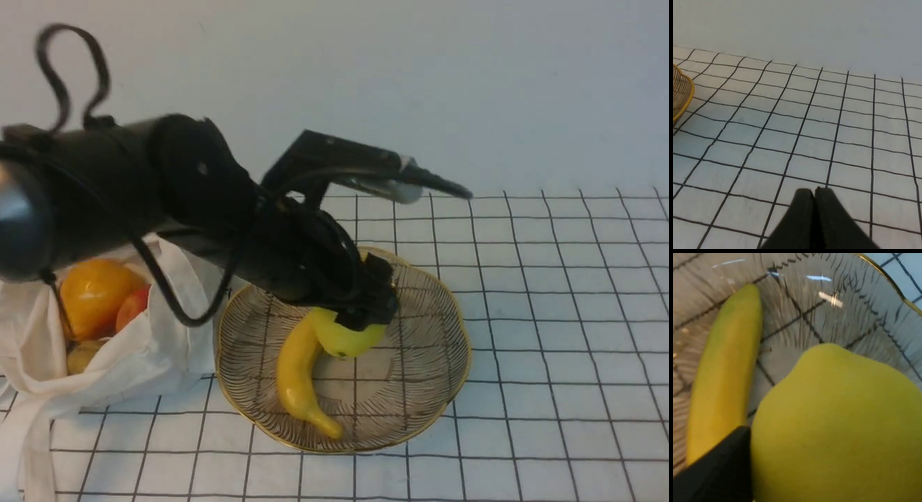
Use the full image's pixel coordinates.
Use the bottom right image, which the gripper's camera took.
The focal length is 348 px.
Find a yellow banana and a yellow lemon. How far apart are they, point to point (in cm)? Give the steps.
Yellow banana: pixel (724, 367), depth ≈ 20.1 cm
Yellow lemon: pixel (850, 424), depth ≈ 9.3 cm
Gap across the image ≈ 7.3 cm
Depth gap = 20.1 - 9.3 = 10.8 cm
Straight-line distance = √(gap across the image² + depth gap²) = √(7.3² + 10.8²) = 13.0 cm
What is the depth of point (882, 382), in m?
0.103
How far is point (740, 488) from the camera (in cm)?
10.1
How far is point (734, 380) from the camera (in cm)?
20.2
